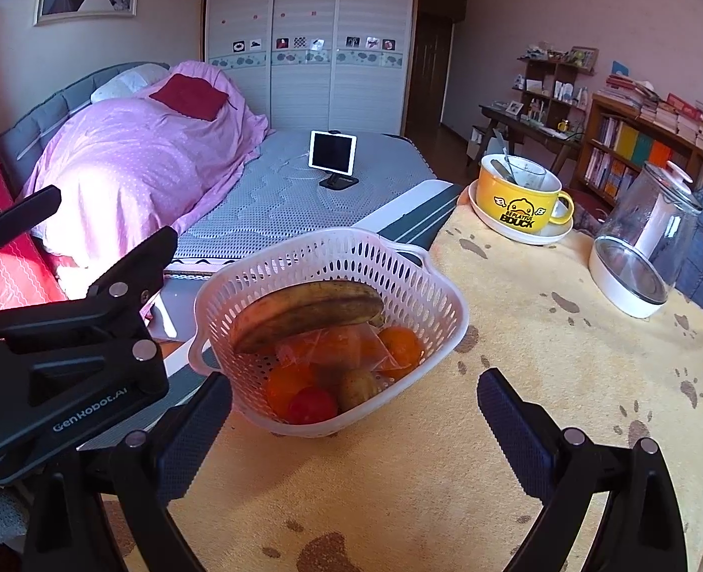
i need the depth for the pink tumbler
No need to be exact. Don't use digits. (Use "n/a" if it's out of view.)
n/a
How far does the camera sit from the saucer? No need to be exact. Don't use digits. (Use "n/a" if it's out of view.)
thirty-six centimetres
